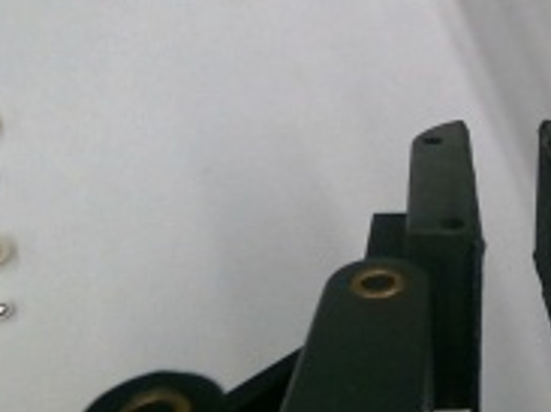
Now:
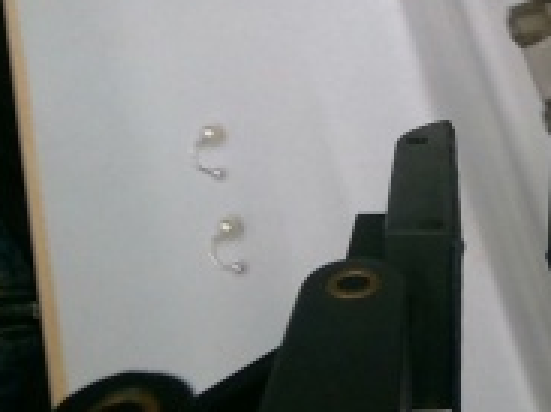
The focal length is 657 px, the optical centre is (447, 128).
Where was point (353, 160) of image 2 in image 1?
[193, 162]
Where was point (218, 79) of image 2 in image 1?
[2, 54]
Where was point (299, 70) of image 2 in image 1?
[124, 49]
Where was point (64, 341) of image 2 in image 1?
out of view
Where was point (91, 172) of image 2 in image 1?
out of view
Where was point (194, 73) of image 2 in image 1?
out of view
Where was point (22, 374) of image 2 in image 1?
out of view
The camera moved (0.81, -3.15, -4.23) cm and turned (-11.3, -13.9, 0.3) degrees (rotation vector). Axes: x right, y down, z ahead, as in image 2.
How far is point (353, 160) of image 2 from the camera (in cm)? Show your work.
Same point in image 1: (193, 162)
Lens distortion: small
With the camera's turn undone = (193, 162) rotated by (11.3, 13.9, -0.3) degrees = (362, 34)
Shift in y = 34 − 160 = -126 px
Pixels from centre = 34 − 128 = -94 px
Depth = (focal length × move down − pixels from centre × move ahead) / shift = (657 × (-3.15) − (-94) × (-4.23)) / (-126) = (-2069.55 − 397.62) / (-126) = -2467.17 / (-126) = 19.6 cm
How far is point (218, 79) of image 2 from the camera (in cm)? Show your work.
Same point in image 1: (2, 54)
Lens distortion: small
With the camera's turn undone = (2, 54) rotated by (11.3, 13.9, -0.3) degrees = (193, -63)
Shift in y = -63 − 79 = -142 px
Pixels from centre = -63 − 128 = -191 px
Depth = (focal length × move down − pixels from centre × move ahead) / shift = (657 × (-3.15) − (-191) × (-4.23)) / (-142) = (-2069.55 − 807.93) / (-142) = -2877.48 / (-142) = 20.3 cm
